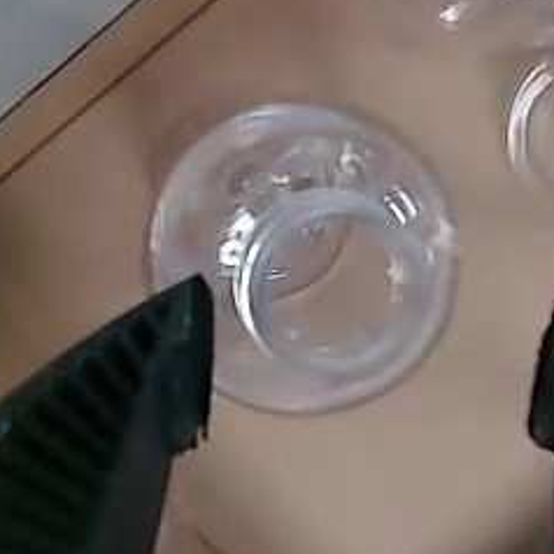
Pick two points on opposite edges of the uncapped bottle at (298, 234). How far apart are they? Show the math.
Physical span ≈ 6.8 cm
Edges: (229, 119), (390, 386)
Span in pixels = √((390 − 229)² + (386 − 119)²) = 312 px
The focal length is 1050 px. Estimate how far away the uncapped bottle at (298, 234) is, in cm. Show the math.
Depth = focal length × physical span ÷ span in pixels = 1050 × 6.8 ÷ 312 = 22.9 cm
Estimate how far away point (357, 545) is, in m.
0.230
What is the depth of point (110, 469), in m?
0.108
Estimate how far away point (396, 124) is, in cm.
22.4
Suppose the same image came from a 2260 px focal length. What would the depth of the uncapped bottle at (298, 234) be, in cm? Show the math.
Depth = focal length × physical span ÷ span in pixels = 2260 × 6.8 ÷ 312 = 49.3 cm
